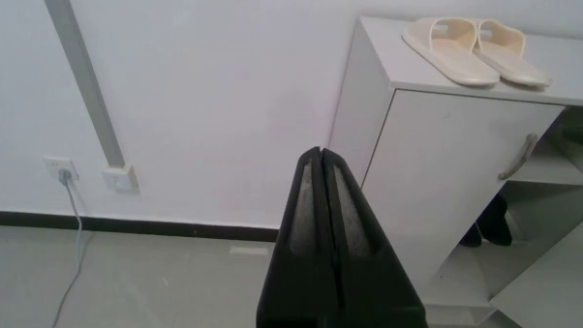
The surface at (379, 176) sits 54.9 centimeters from the camera.
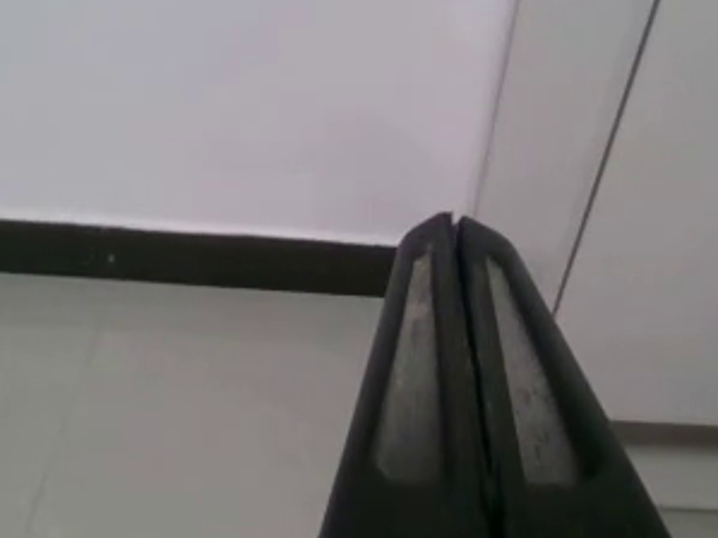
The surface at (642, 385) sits 63.4 centimeters from the camera.
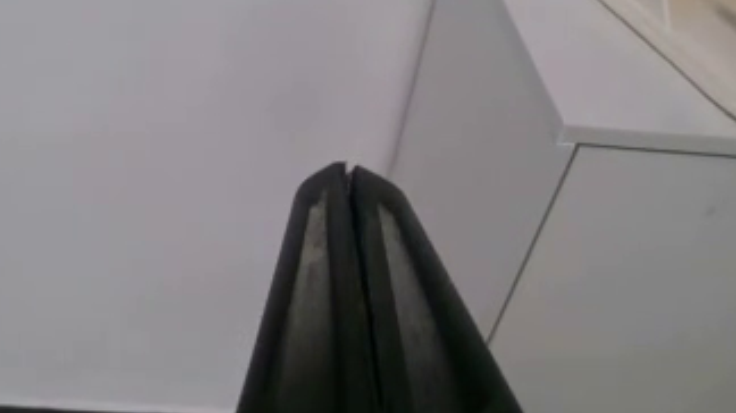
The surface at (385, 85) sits 69.7 centimeters from the camera.
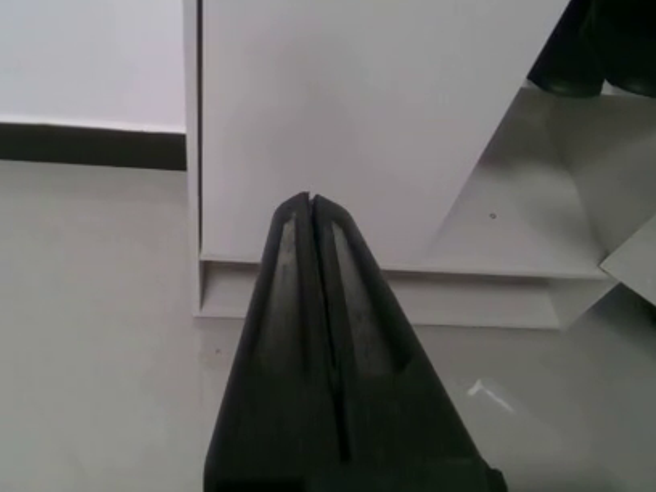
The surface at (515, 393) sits 75.2 centimeters from the camera.
